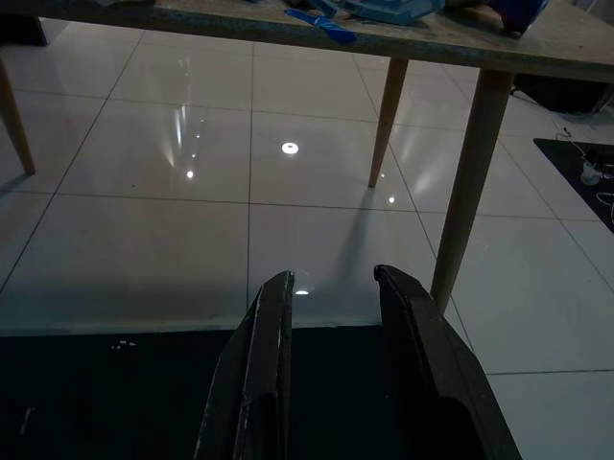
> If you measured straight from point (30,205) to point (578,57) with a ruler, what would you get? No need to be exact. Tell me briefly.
Around 1249 millimeters, point to point.
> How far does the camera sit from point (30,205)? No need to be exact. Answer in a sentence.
Its depth is about 1071 millimeters.
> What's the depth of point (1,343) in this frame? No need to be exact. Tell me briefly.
About 819 millimeters.
